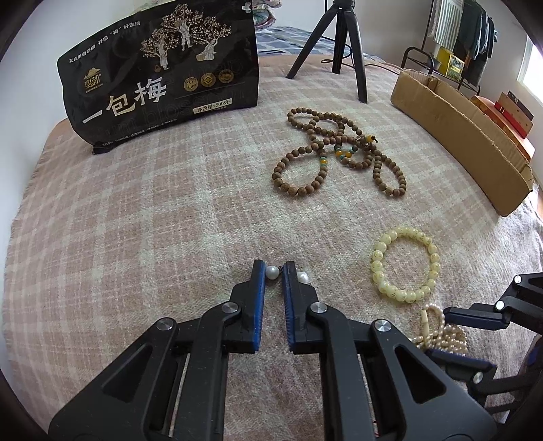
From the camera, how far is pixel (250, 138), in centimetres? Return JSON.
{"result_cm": 19.2}
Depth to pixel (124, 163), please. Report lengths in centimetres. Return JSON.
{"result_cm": 17.6}
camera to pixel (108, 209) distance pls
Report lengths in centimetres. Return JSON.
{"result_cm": 14.2}
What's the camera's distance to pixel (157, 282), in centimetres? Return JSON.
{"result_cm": 11.4}
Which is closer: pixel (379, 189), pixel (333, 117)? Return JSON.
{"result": "pixel (379, 189)"}
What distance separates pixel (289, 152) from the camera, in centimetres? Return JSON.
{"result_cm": 18.1}
